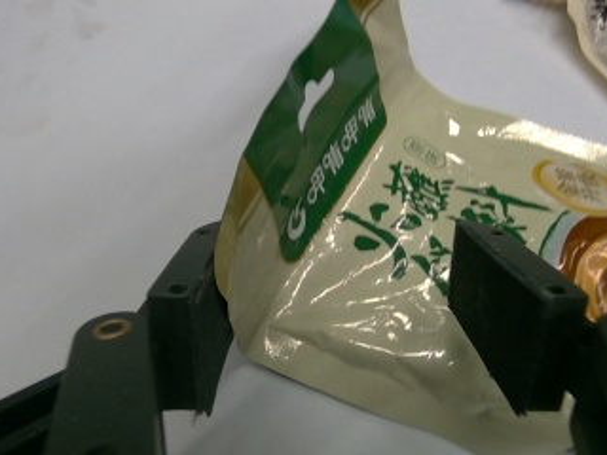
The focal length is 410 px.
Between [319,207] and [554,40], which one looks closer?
[319,207]

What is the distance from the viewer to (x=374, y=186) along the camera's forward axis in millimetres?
151

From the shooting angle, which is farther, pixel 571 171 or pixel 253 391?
pixel 571 171

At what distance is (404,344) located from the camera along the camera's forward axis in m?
0.124

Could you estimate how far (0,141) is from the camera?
6.04 inches

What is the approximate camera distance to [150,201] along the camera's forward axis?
0.473 feet

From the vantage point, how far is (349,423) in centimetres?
11.5

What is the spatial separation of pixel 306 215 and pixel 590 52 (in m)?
0.160

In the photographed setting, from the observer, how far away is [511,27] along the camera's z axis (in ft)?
0.641

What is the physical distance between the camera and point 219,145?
157mm

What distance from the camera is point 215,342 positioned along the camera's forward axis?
8.2 centimetres

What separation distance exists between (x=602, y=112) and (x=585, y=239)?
67 mm

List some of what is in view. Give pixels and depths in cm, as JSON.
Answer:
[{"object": "green pouch", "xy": [431, 236], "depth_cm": 14.2}]

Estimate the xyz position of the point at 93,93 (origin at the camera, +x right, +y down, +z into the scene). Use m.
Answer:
(-0.085, -0.054, 0.166)

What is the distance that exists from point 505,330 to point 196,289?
5.8 centimetres

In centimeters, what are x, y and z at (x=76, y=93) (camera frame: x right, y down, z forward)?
(-9.2, -5.4, 16.6)

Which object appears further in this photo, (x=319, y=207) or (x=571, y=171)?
(x=571, y=171)

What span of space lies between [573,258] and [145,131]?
161 millimetres
